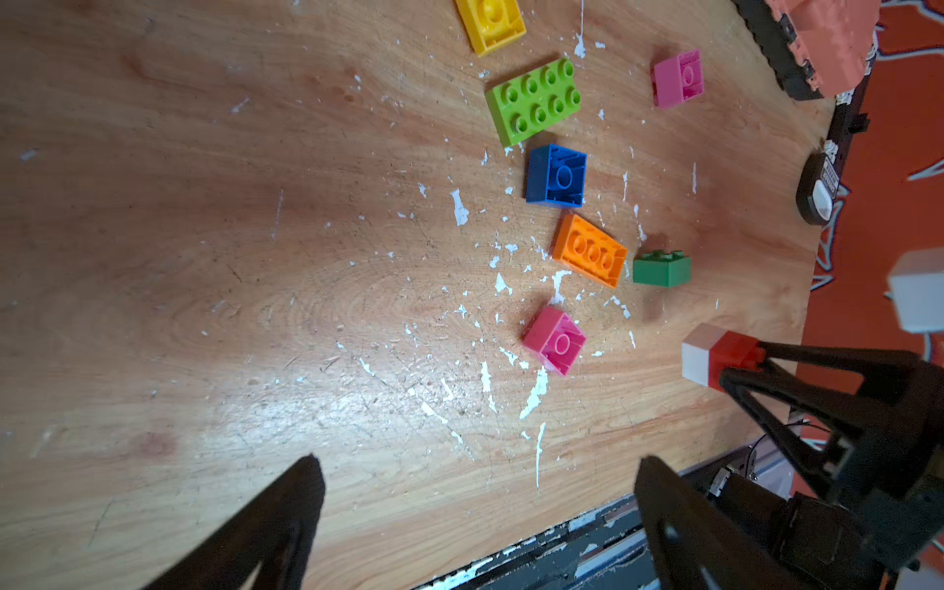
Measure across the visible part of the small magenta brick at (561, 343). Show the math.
Actual span ~ 3.9 cm
Opposite edges: (531, 326), (578, 354)
Apparent span = sqrt((578 - 531)**2 + (354 - 326)**2) = 55 px
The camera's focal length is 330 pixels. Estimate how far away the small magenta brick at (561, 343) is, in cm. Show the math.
Depth = focal length * actual span / apparent span = 330 * 3.9 / 55 = 23.4 cm
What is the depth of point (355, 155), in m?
0.16
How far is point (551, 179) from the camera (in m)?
0.21
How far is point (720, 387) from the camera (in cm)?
25.1
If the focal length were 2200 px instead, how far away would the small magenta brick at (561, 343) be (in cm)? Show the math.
Depth = focal length * actual span / apparent span = 2200 * 3.9 / 55 = 156.0 cm
